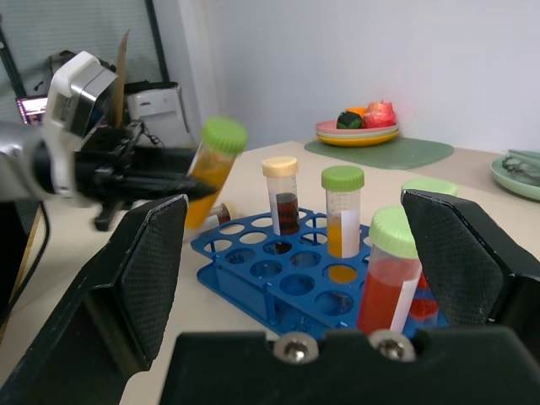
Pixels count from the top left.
[request] closest to cam between the surface at (120, 294) and the cream cap at (280, 167)?
[reply] the surface at (120, 294)
[request] Work out how far the surface at (126, 240) is from the camera's viewpoint.
[reply] 71 mm
[request] Tell me how far it is between the cream cap at (280, 167) and the surface at (476, 251).
[reply] 259 mm
[request] I need the actual distance from the surface at (445, 247) to the surface at (120, 294), not the on-screen one.
[reply] 73 mm
[request] For my depth test, please say which of the surface at (478, 185) and the surface at (198, 170) is the farther object.
[reply] the surface at (478, 185)
[request] In this picture, how far from the camera is the surface at (476, 251)?
[reply] 69 mm
[request] Estimate how far from the lens the surface at (357, 196) is.
[reply] 287 mm
[request] Estimate the camera's range to the surface at (445, 247).
[reply] 80 mm
